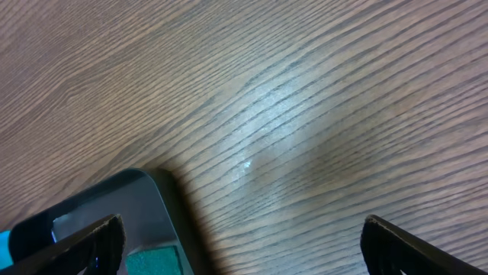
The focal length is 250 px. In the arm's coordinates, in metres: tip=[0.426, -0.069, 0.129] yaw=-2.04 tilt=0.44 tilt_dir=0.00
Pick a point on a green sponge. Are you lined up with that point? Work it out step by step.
Green sponge: pixel (156, 260)
Going straight down, the gripper lands at: (272, 169)
Offset right in the image ≈ -0.113 m
Offset up in the image ≈ -0.095 m
Image right, in the arm's axes = (cos(yaw), sin(yaw)) = (cos(-2.04), sin(-2.04)) = (-0.452, -0.892)
Image up, in the arm's axes = (-sin(yaw), cos(yaw)) = (0.892, -0.452)
Move = offset right × image right + offset up × image up = -0.113 × (-0.452, -0.892) + (-0.095) × (0.892, -0.452) = (-0.034, 0.144) m
Target = tip + move = (0.426, -0.069) + (-0.034, 0.144) = (0.392, 0.075) m
Length of the move = √((-0.034)² + 0.144²) = 0.148 m
Lined up (within 0.02 m)? 0.148 ≥ 0.02, so no
